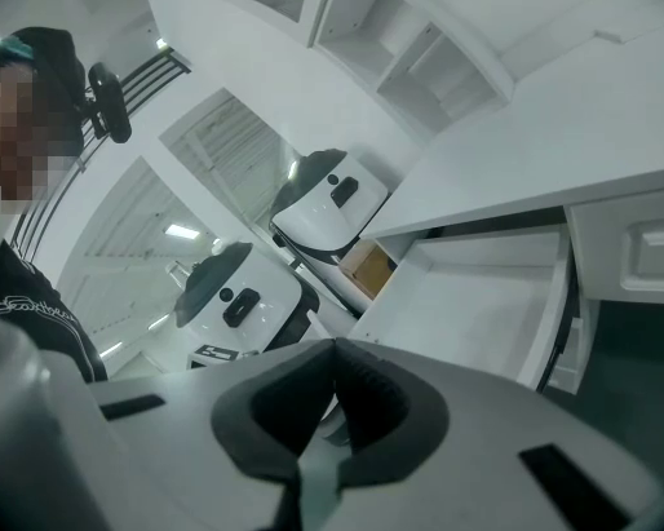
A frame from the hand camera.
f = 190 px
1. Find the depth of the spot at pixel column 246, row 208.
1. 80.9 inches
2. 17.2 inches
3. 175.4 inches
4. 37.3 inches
3. 175.4 inches
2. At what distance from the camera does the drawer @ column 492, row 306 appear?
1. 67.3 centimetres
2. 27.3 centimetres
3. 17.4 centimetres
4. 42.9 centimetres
2. 27.3 centimetres
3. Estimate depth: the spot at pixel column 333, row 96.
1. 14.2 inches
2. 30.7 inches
2. 30.7 inches
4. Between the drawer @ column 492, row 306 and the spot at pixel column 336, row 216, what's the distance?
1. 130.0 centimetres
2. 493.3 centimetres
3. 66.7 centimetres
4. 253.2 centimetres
3. 66.7 centimetres
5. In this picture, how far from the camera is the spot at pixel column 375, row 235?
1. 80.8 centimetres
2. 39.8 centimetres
2. 39.8 centimetres
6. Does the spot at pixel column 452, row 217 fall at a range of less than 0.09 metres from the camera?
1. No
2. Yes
1. No
